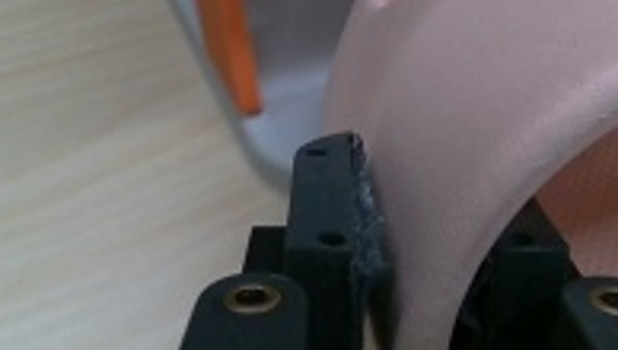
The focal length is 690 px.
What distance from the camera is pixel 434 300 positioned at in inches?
3.12

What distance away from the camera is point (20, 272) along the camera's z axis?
186mm

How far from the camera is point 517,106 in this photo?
0.079 m

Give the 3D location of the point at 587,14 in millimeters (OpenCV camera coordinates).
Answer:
(34, -20, 82)

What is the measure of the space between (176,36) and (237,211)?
0.089 meters

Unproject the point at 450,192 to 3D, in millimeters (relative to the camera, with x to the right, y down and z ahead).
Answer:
(17, 2, 82)

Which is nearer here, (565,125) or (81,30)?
(565,125)

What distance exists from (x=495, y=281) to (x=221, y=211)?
0.133 metres

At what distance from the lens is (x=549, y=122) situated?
7.5 centimetres

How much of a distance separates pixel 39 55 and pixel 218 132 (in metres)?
0.076

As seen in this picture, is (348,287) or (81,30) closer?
(348,287)

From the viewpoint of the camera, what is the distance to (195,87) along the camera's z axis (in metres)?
0.241

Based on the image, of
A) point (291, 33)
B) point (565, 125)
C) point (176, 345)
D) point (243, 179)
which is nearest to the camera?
point (565, 125)

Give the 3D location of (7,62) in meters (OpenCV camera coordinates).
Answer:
(-0.106, -0.040, 0.246)

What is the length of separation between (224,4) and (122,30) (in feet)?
0.238

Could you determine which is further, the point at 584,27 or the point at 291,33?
the point at 291,33

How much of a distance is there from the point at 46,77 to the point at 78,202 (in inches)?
2.38

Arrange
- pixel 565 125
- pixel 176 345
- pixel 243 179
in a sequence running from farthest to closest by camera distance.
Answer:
pixel 243 179, pixel 176 345, pixel 565 125

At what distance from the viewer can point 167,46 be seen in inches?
10.08

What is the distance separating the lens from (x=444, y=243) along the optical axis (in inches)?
3.13

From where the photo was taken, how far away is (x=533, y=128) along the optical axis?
7.5 centimetres

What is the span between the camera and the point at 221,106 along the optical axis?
0.766 ft

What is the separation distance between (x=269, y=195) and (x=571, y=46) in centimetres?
13.7
